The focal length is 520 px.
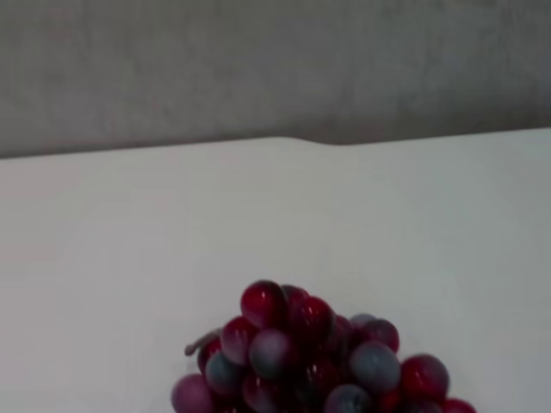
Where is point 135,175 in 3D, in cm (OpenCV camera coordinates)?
(-10.4, -2.6, 40.7)

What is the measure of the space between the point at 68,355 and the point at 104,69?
0.225m

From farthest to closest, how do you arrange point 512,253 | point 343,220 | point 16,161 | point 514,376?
point 16,161 → point 343,220 → point 512,253 → point 514,376

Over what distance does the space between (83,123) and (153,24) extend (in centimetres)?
10.2

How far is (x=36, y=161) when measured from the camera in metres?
0.432

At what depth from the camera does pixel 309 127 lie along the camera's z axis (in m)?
0.450

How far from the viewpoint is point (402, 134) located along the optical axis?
464 millimetres

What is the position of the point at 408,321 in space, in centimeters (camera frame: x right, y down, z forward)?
(7.4, 6.0, 28.0)

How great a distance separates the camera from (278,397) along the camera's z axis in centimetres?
20.9

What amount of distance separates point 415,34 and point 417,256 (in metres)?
0.188

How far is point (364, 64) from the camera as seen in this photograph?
0.421 metres

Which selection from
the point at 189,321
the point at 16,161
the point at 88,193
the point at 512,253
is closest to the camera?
the point at 189,321

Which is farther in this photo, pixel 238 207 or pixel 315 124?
pixel 315 124

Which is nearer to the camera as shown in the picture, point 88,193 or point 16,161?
point 88,193

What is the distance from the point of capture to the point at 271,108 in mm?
436

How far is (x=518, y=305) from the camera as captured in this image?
28.7cm

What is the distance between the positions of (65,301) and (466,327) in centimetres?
22.2

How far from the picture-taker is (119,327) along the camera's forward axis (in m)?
0.286

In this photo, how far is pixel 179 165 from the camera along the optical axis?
41.6cm

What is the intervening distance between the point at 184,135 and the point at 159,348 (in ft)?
0.713

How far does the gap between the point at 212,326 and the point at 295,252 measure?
75 millimetres

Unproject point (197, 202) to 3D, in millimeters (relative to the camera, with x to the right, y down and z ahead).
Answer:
(-52, -5, 377)

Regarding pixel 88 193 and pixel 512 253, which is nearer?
pixel 512 253
